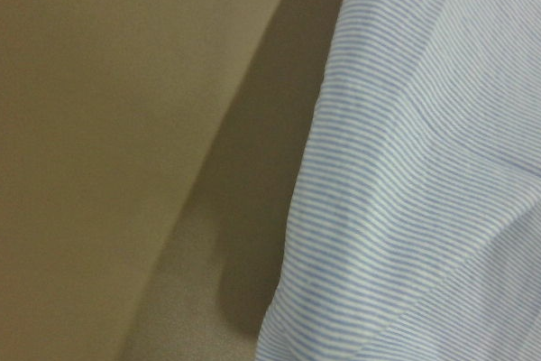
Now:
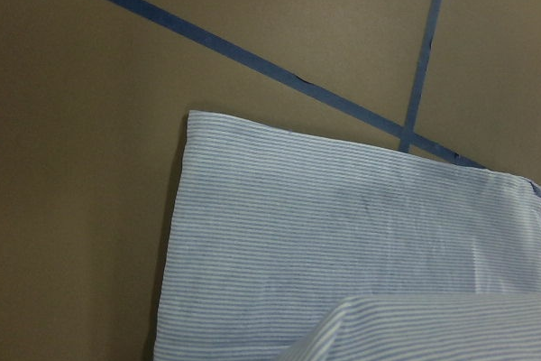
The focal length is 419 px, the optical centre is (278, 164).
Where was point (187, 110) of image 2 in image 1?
out of view
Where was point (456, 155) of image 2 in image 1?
out of view
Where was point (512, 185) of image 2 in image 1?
out of view
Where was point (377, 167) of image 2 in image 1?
out of view
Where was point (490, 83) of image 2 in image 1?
out of view
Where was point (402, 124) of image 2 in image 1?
out of view
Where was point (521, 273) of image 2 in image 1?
out of view
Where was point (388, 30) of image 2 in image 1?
out of view
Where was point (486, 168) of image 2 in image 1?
out of view
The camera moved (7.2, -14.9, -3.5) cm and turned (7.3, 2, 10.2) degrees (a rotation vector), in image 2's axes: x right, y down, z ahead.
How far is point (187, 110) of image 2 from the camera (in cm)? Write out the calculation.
In image 1: out of view, so can't triangulate
Depth ≈ 25.7 cm
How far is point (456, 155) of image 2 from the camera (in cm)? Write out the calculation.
In image 1: out of view, so can't triangulate
Depth ≈ 34.0 cm
